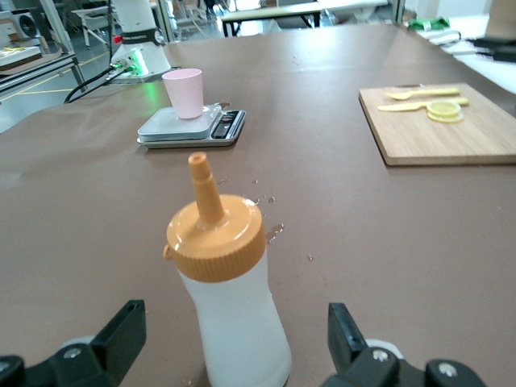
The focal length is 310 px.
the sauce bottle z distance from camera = 17.6 centimetres
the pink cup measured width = 6.5 centimetres
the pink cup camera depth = 58.7 centimetres
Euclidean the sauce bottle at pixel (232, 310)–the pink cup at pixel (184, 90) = 50.4 centimetres
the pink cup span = 9.3 centimetres
